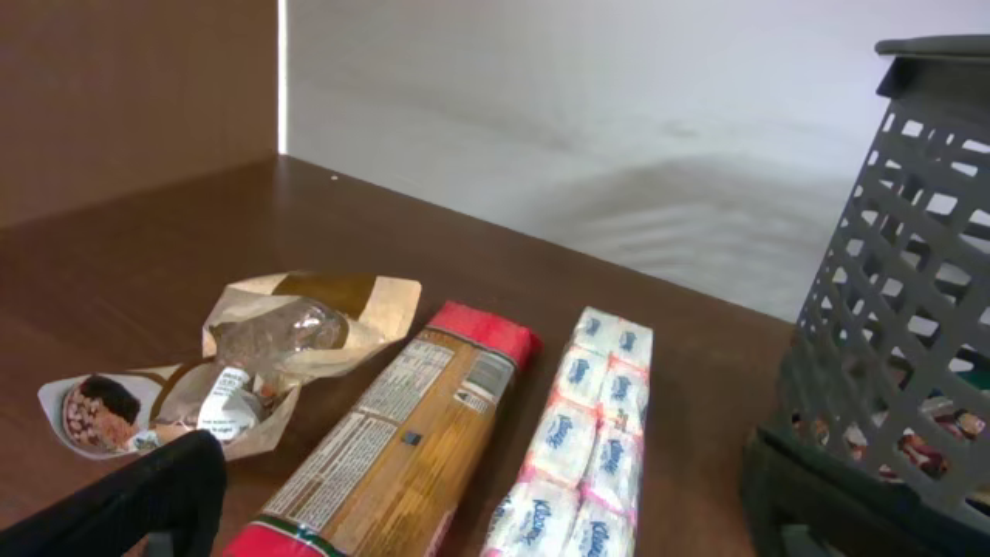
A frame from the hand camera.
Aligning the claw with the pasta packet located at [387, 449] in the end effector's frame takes 5.9 cm to the left and 13.0 cm down.
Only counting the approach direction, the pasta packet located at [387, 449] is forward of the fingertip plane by 13.2 cm.
